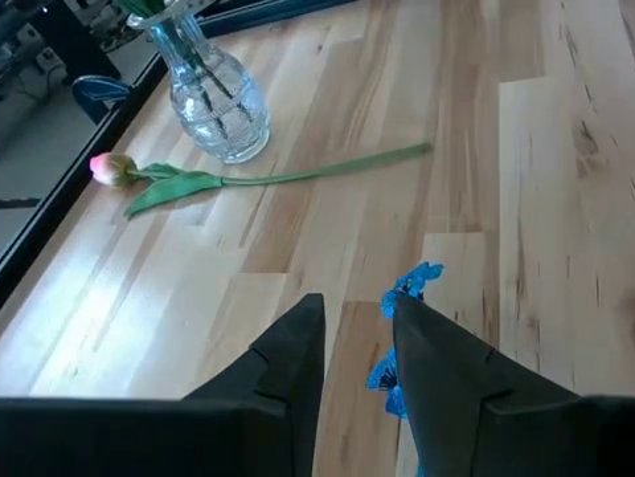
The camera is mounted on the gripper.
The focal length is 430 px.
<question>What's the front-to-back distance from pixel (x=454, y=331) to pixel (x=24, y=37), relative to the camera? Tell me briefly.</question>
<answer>Estimated 337.3 cm.</answer>
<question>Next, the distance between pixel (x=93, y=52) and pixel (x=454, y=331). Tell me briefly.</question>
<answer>About 366.3 cm, straight-line.</answer>
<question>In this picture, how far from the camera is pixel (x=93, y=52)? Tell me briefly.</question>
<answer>It's about 307.5 cm away.</answer>
